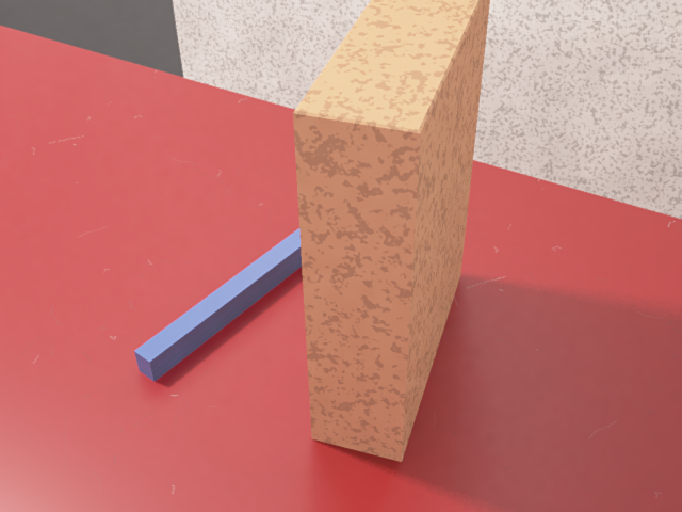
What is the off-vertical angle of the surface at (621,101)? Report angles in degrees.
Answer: 0
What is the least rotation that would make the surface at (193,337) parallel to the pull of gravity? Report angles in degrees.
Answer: 1
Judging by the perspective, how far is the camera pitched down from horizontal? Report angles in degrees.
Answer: 41
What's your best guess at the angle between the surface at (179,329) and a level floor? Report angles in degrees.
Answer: 0
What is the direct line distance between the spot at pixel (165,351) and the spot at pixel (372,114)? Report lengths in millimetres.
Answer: 193
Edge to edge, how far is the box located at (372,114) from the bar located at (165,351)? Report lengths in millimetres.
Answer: 36
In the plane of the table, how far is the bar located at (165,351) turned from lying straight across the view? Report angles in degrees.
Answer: 51
